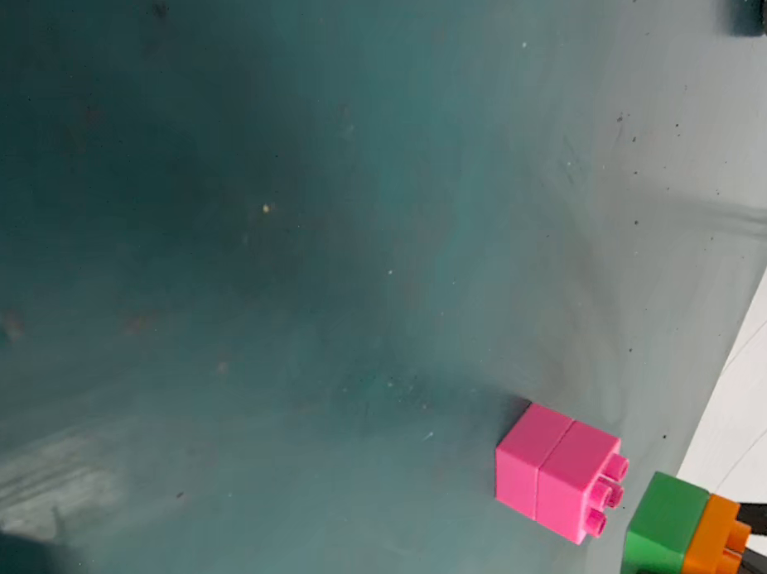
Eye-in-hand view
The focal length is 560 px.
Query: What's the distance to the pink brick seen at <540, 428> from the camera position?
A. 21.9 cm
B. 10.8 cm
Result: A. 21.9 cm
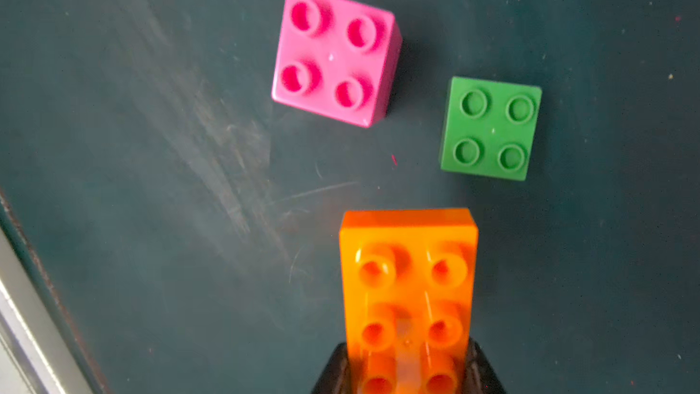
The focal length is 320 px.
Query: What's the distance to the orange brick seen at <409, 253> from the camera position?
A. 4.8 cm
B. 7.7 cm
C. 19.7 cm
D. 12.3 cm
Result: B. 7.7 cm
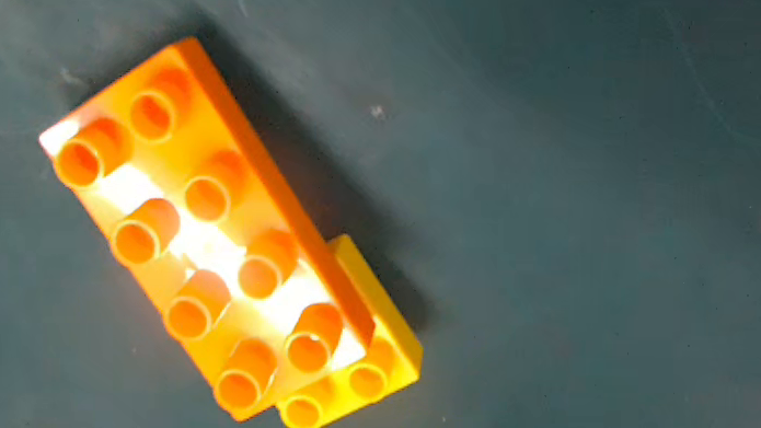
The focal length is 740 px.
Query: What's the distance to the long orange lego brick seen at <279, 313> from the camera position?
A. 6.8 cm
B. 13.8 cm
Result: B. 13.8 cm
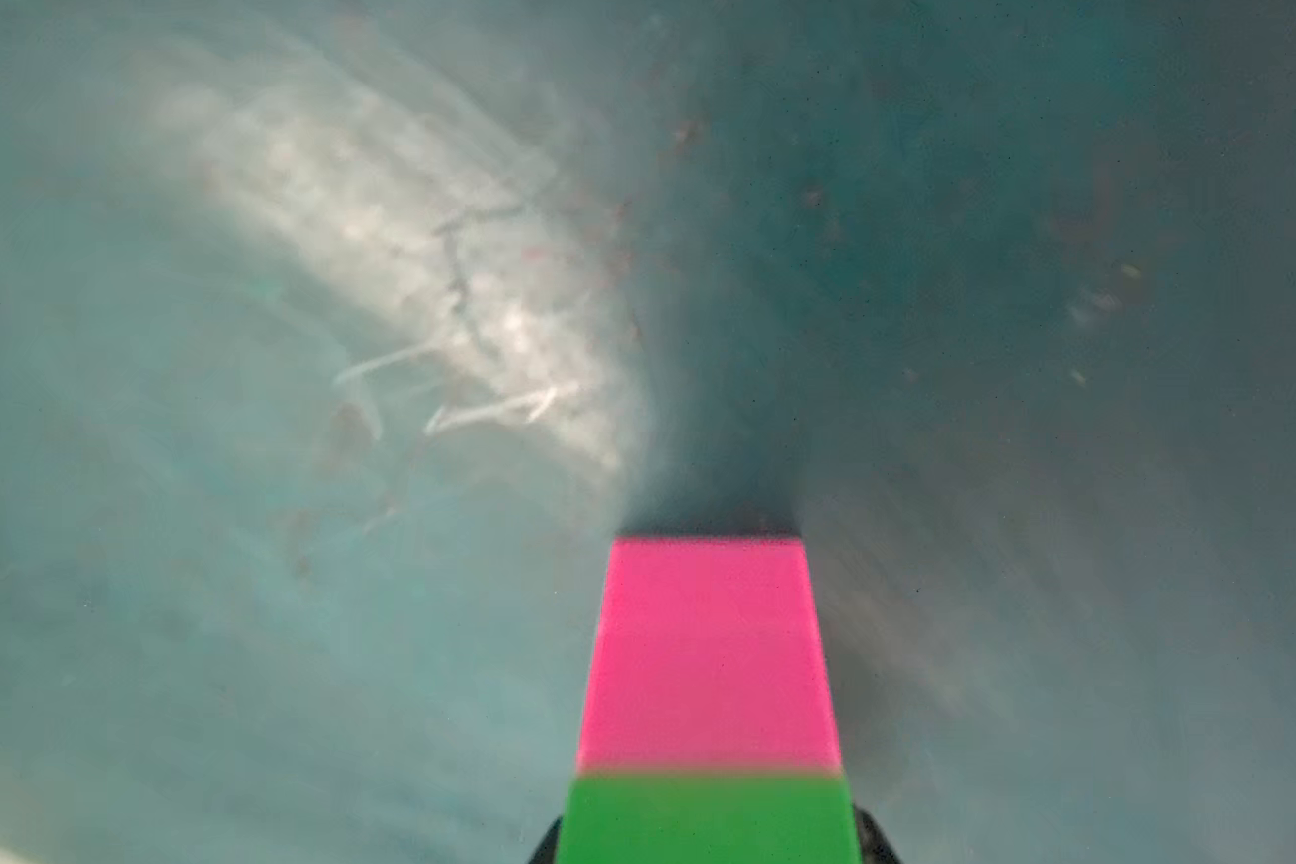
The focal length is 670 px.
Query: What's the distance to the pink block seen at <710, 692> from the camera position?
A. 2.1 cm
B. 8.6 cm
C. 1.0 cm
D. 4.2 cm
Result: B. 8.6 cm
